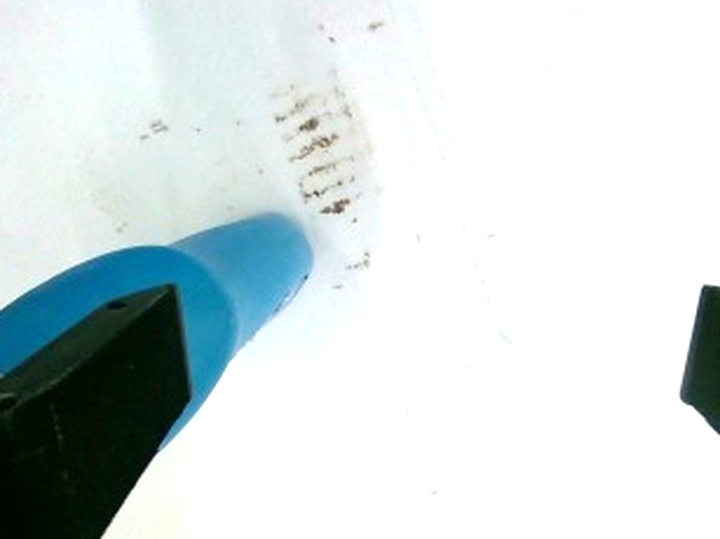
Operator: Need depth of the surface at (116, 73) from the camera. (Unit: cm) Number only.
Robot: 27.3
